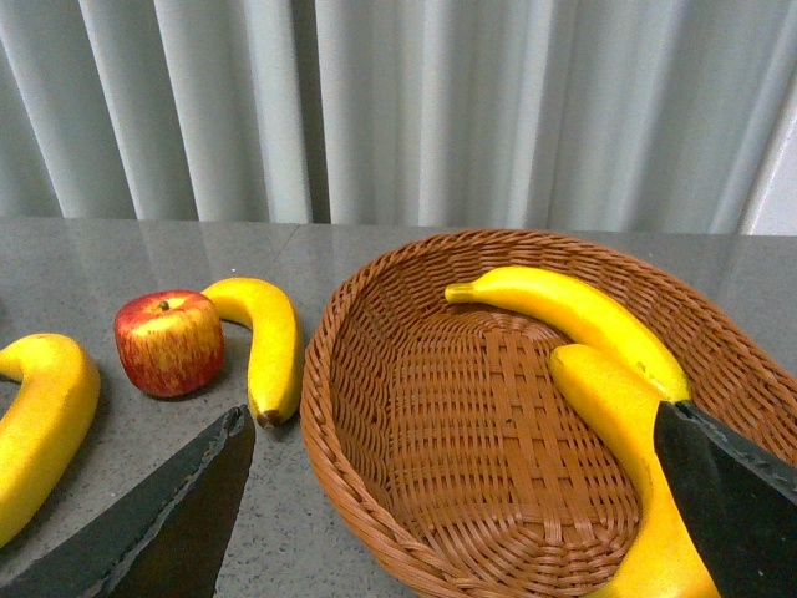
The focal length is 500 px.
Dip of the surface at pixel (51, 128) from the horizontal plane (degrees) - 89°
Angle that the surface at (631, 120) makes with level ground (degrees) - 88°
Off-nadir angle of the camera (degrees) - 61°
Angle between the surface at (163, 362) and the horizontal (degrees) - 80°
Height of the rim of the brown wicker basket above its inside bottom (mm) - 58 millimeters
